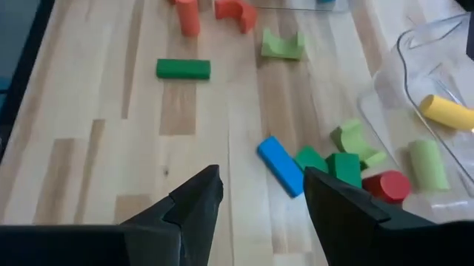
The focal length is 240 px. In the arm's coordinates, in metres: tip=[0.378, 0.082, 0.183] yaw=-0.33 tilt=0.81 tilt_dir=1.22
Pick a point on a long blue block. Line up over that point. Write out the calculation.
Long blue block: pixel (277, 159)
Going straight down, the gripper lands at: (246, 220)
Gap right in the image ≈ 0.038 m
Gap up in the image ≈ 0.068 m
Image right, in the arm's axes = (cos(yaw), sin(yaw)) = (cos(-0.33), sin(-0.33)) = (0.946, -0.324)
Image up, in the arm's axes = (-sin(yaw), cos(yaw)) = (0.324, 0.946)
Move = gap right × image right + gap up × image up = 0.038 × (0.946, -0.324) + 0.068 × (0.324, 0.946) = (0.058, 0.052) m
Goal = tip + move = (0.378, 0.082) + (0.058, 0.052) = (0.436, 0.134) m
Distance to move = √(0.058² + 0.052²) = 0.078 m
Lined up before the move (within 0.02 m)? 0.078 ≥ 0.02, so no
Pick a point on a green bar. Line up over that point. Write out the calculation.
Green bar: pixel (173, 69)
Going straight down, the gripper lands at: (246, 220)
Gap right in the image ≈ -0.100 m
Gap up in the image ≈ 0.195 m
Image right, in the arm's axes = (cos(yaw), sin(yaw)) = (cos(-0.33), sin(-0.33)) = (0.946, -0.324)
Image up, in the arm's axes = (-sin(yaw), cos(yaw)) = (0.324, 0.946)
Move = gap right × image right + gap up × image up = -0.100 × (0.946, -0.324) + 0.195 × (0.324, 0.946) = (-0.031, 0.217) m
Goal = tip + move = (0.378, 0.082) + (-0.031, 0.217) = (0.347, 0.299) m
Distance to move = √((-0.031)² + 0.217²) = 0.219 m
Lined up before the move (within 0.02 m)? 0.219 ≥ 0.02, so no
